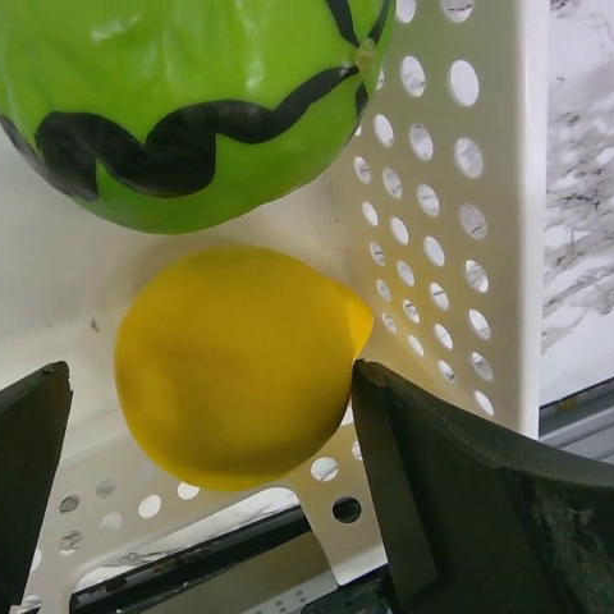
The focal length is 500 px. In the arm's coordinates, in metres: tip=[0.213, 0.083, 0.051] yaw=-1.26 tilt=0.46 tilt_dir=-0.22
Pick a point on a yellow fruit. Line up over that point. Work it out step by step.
Yellow fruit: at (238, 344)
Where the gripper would land: (213, 376)
Error right in the picture: about 0.004 m
Error up in the picture: about 0.021 m
Picture right, in the arm's axes = (cos(yaw), sin(yaw)) = (cos(-1.26), sin(-1.26)) = (0.306, -0.952)
Picture up, in the arm's axes = (-sin(yaw), cos(yaw)) = (0.952, 0.306)
Move = error right * picture right + error up * picture up = 0.004 * (0.306, -0.952) + 0.021 * (0.952, 0.306) = (0.021, 0.003) m
Goal = tip + move = (0.213, 0.083) + (0.021, 0.003) = (0.234, 0.086) m
Distance to move = sqrt(0.021^2 + 0.003^2) = 0.021 m
Already lined up (within 0.02 m)? 0.021 >= 0.02, so no
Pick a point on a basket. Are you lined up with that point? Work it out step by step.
Basket: at (424, 218)
Where the gripper would land: (213, 376)
Error right in the picture: about 0.054 m
Error up in the picture: about 0.048 m
Picture right, in the arm's axes = (cos(yaw), sin(yaw)) = (cos(-1.26), sin(-1.26)) = (0.306, -0.952)
Picture up, in the arm's axes = (-sin(yaw), cos(yaw)) = (0.952, 0.306)
Move = error right * picture right + error up * picture up = 0.054 * (0.306, -0.952) + 0.048 * (0.952, 0.306) = (0.062, -0.037) m
Goal = tip + move = (0.213, 0.083) + (0.062, -0.037) = (0.275, 0.046) m
Distance to move = sqrt(0.062^2 + (-0.037)^2) = 0.072 m
Lined up (within 0.02 m)? 0.072 >= 0.02, so no
